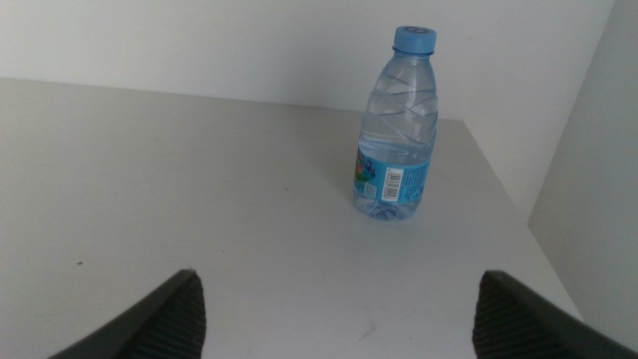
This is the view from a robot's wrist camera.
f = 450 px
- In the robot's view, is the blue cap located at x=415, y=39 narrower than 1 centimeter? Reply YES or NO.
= NO
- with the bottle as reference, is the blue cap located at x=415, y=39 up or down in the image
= up
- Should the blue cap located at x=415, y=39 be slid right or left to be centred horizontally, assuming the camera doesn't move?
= left
